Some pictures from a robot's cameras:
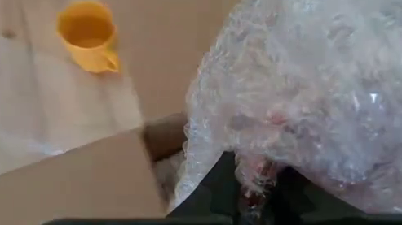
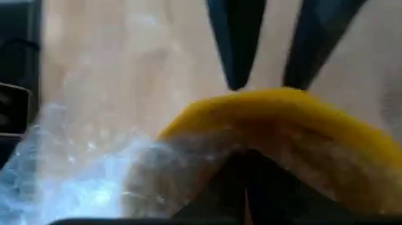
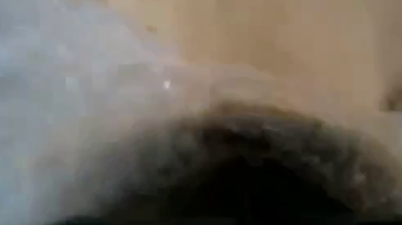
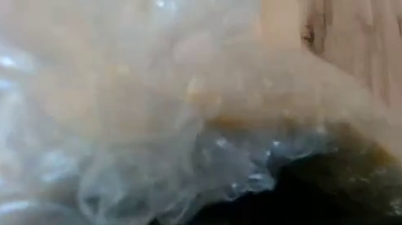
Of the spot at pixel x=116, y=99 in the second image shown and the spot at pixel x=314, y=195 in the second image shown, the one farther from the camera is the spot at pixel x=116, y=99 in the second image shown.
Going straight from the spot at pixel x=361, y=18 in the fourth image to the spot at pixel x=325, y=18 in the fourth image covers 2 cm.
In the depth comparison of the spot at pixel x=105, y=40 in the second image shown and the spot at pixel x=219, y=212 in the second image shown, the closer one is the spot at pixel x=219, y=212 in the second image shown.
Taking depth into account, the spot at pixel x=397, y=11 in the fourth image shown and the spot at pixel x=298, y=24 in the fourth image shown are 5 cm apart.
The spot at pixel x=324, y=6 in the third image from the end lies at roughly 7 cm from the camera.
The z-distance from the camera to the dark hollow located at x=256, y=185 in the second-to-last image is 8 cm.
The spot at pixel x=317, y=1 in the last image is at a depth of 13 cm.
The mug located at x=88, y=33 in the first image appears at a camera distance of 48 cm.
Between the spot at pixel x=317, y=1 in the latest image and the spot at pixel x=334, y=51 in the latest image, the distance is 3 cm.
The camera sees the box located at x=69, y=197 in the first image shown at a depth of 42 cm.
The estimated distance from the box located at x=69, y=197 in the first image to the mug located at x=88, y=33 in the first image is 28 cm.
